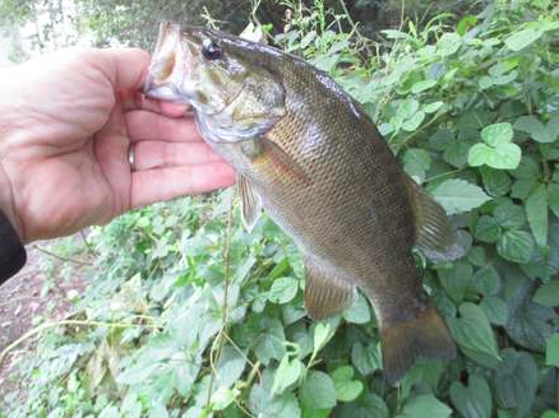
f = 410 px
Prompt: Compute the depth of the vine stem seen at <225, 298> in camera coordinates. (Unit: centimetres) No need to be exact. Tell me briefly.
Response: The vine stem seen at <225, 298> sits 33 cm from the camera.

